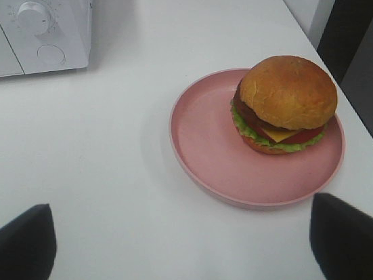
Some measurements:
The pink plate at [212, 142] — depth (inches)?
16.7 in
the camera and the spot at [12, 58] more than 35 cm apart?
yes
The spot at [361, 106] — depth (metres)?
1.391 m
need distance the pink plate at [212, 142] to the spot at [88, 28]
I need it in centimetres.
27.8 cm
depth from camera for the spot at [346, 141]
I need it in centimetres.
43.1 cm
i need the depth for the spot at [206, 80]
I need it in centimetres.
46.0 cm
